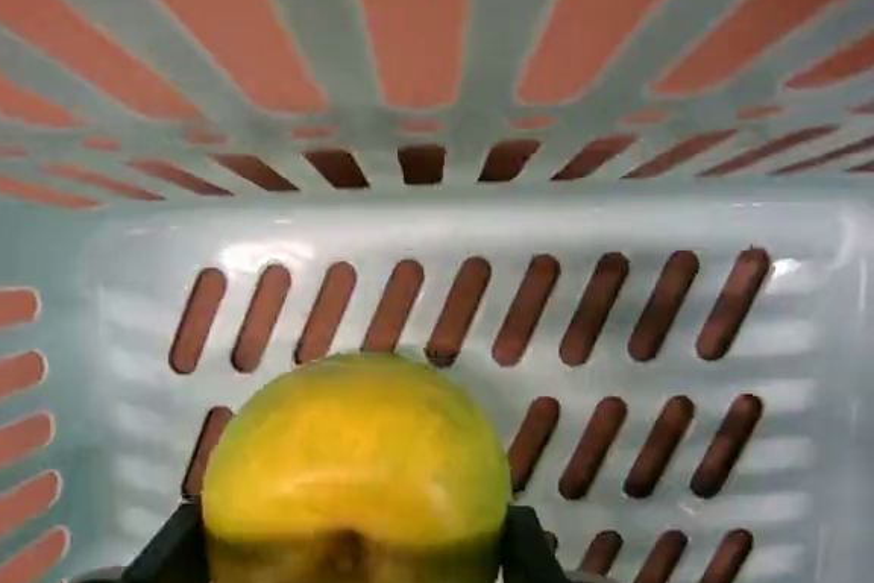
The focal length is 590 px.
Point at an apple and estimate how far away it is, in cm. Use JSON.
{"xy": [355, 507], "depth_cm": 12.1}
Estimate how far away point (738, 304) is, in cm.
18.7
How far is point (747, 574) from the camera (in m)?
0.200
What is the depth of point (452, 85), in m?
0.083
